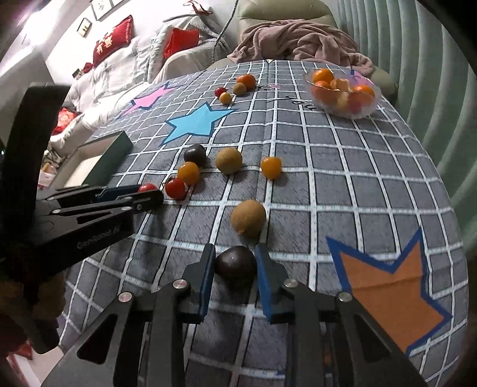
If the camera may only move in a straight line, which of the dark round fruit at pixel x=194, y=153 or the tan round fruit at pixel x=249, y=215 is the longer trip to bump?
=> The dark round fruit.
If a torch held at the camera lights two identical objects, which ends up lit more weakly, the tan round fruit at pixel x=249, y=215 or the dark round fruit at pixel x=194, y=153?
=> The dark round fruit.
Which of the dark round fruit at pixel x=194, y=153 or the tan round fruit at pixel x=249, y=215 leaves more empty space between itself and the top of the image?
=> The tan round fruit.
